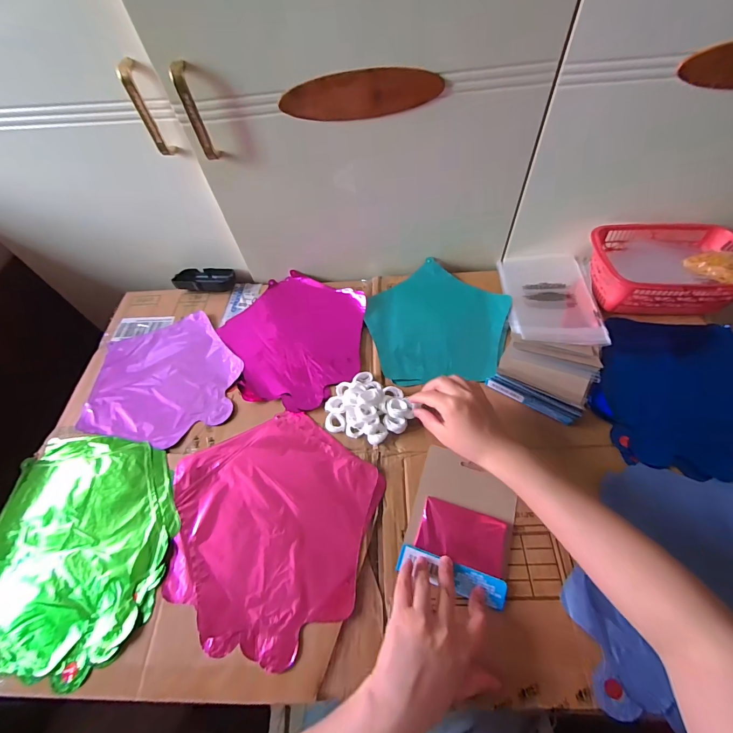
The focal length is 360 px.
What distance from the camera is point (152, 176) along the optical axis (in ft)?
3.954

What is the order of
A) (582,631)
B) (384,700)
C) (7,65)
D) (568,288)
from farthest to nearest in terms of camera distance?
(7,65) → (568,288) → (582,631) → (384,700)

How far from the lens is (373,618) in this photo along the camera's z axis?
15.22 inches

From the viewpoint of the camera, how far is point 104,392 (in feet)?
1.881

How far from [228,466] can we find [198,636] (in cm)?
18.2

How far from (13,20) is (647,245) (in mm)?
1892

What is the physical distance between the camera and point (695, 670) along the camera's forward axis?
26.5 centimetres

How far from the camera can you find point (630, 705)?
13.30 inches

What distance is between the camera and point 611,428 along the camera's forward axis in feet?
1.553

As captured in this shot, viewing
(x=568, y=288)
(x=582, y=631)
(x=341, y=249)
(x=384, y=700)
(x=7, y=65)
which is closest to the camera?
(x=384, y=700)

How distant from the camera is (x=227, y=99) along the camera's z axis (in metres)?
0.436

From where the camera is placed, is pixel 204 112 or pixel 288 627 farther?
pixel 204 112

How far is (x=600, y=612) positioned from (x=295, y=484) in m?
0.358

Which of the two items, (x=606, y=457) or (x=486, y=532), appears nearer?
(x=486, y=532)

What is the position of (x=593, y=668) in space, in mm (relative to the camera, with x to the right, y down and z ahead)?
(223, 297, 355)

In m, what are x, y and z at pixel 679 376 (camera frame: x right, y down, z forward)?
(0.451, 0.014, 0.522)

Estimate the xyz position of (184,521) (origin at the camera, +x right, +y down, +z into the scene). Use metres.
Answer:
(-0.225, 0.192, 0.447)

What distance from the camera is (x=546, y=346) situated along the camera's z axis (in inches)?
21.37

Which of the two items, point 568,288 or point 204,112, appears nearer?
point 204,112

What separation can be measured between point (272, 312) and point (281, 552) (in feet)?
1.271

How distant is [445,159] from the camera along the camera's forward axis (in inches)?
24.50

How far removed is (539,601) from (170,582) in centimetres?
41.0

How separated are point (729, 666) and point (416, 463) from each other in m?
0.298
